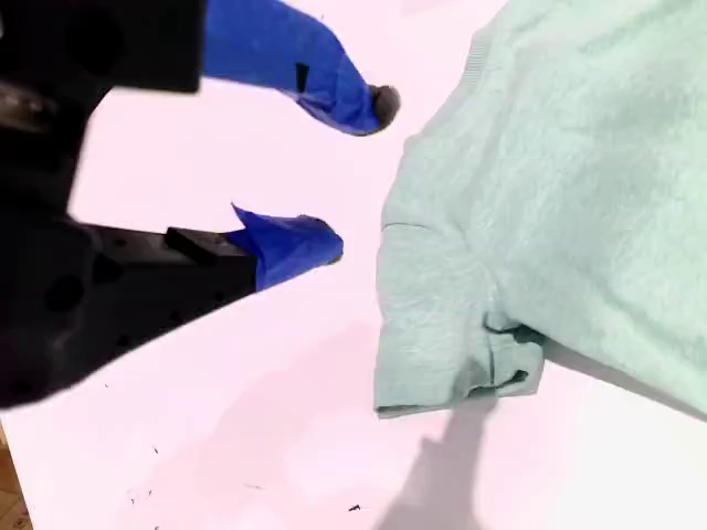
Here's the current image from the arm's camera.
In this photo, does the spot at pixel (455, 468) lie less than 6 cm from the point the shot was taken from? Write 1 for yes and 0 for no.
0
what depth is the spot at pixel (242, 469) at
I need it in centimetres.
~19 cm
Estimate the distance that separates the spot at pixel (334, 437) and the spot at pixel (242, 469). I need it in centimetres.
~5 cm
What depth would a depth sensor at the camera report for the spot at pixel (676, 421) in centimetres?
~10 cm
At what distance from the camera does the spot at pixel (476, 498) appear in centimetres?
~12 cm
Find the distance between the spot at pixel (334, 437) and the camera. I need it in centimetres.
~16 cm
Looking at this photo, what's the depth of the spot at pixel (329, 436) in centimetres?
~16 cm
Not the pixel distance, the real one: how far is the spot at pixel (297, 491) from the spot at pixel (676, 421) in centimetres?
~13 cm
